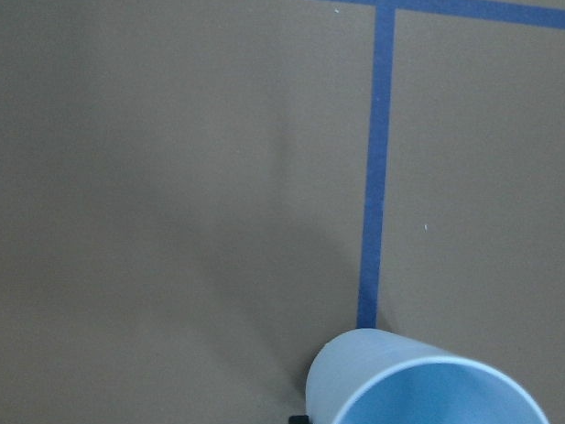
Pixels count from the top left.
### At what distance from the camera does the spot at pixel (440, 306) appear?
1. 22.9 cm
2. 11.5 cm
1

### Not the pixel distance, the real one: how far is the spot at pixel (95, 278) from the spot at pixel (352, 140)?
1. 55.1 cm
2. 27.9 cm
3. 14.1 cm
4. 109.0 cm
3

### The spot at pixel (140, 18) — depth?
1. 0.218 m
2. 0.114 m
1

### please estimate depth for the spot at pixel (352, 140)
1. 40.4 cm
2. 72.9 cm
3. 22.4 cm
3

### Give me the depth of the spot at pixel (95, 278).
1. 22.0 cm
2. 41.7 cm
1

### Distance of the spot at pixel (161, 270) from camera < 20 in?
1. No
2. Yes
2

